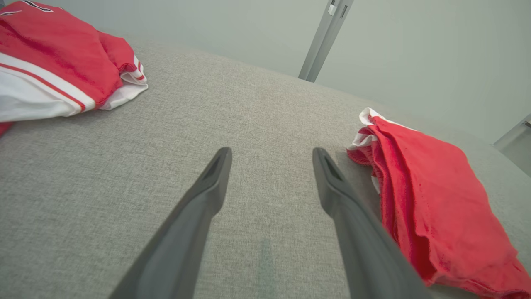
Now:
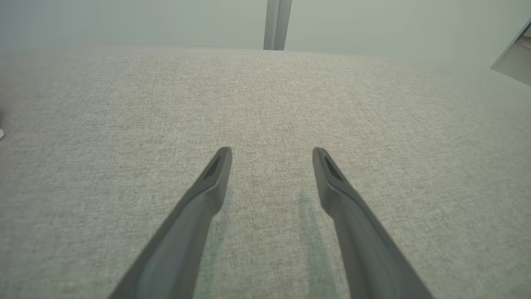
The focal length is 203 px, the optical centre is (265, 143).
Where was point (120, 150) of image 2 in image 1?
[217, 116]
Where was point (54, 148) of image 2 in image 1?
[180, 104]
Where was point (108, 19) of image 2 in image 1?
[186, 23]
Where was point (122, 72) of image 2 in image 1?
[212, 70]
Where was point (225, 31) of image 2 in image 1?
[273, 55]
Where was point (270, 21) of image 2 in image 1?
[310, 57]
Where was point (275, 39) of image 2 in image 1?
[310, 72]
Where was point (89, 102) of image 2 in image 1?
[195, 84]
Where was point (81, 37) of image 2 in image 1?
[160, 31]
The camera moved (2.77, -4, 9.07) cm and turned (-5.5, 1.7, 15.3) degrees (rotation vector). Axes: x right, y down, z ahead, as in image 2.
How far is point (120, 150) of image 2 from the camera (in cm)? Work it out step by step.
In image 1: (217, 116)
Lens distortion: small
Without the rotation = (217, 116) rotated by (5.5, -1.7, -15.3) degrees = (202, 111)
Parallax in x = 202 - 120 = 82 px
Pixels from centre = 202 - 265 = -63 px
Depth = (focal length × move right - pixels from centre × move ahead) / parallax = (203 × 2.77 - (-63) × 9.07) / 82 = (562.31 - (-571.41)) / 82 = 1133.72 / 82 = 13.8 cm
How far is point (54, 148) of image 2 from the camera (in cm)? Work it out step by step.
In image 1: (180, 104)
Lens distortion: too large to triangulate
Estimated depth ≈ 13.0 cm
